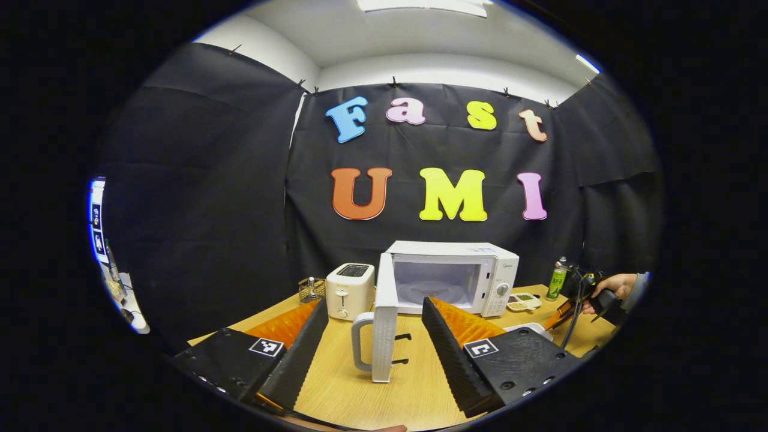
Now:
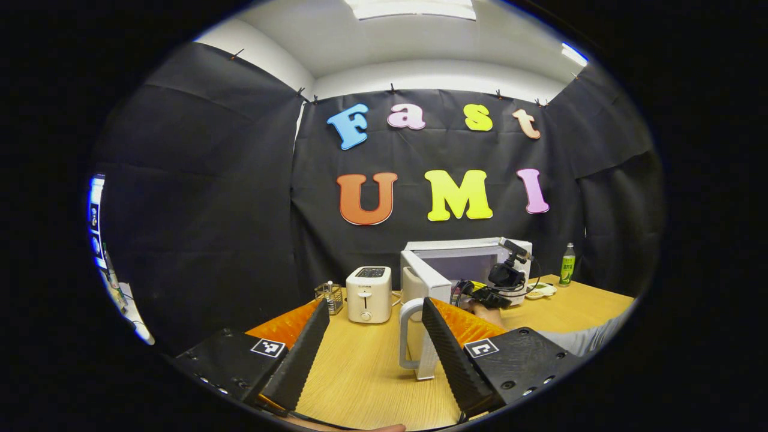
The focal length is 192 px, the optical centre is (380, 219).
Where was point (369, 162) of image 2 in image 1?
[365, 156]
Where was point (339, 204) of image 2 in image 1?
[332, 197]
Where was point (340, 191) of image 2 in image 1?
[334, 184]
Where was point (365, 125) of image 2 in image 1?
[363, 118]
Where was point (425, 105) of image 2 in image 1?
[427, 100]
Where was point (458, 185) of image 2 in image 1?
[454, 184]
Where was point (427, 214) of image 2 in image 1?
[419, 212]
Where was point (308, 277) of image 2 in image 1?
[299, 268]
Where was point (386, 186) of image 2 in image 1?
[379, 182]
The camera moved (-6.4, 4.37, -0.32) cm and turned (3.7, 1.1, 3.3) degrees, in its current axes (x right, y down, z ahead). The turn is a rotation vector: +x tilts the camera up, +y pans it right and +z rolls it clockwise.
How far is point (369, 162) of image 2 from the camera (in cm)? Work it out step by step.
Same point in image 1: (365, 156)
Lens distortion: too large to triangulate
Depth by eye: about 105.1 cm
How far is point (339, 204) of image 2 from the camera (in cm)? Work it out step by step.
Same point in image 1: (332, 197)
Lens distortion: small
With the camera's turn undone = (332, 197) rotated by (-3.7, -1.1, -3.3) degrees = (327, 212)
Parallax in x = 327 - 339 = -12 px
Pixels from centre = 327 - 380 = -53 px
Depth = (focal length * move right - pixels from centre * move ahead) / parallax = (192 * (-6.4) - (-53) * (-0.32)) / (-12) = (-1228.8 - 16.96) / (-12) = -1245.76 / (-12) = 103.8 cm
